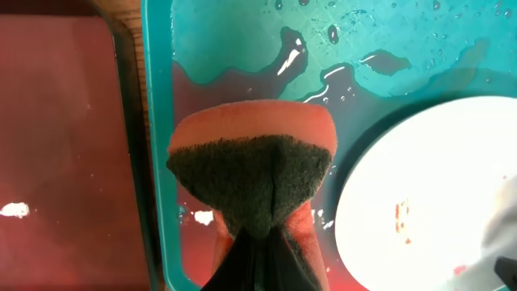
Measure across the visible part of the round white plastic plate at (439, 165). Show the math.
Physical span ~ 13.3 cm
Opposite edges: (342, 193), (496, 193)
Span in the image = 496 - 342 = 154 px
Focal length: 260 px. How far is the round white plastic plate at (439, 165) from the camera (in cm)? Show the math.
Depth = focal length * physical span / span in the image = 260 * 13.3 / 154 = 22.5 cm
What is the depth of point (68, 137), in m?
0.205
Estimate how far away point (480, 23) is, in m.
0.179
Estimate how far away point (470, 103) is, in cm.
18.9
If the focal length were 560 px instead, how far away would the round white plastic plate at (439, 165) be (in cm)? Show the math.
Depth = focal length * physical span / span in the image = 560 * 13.3 / 154 = 48.4 cm
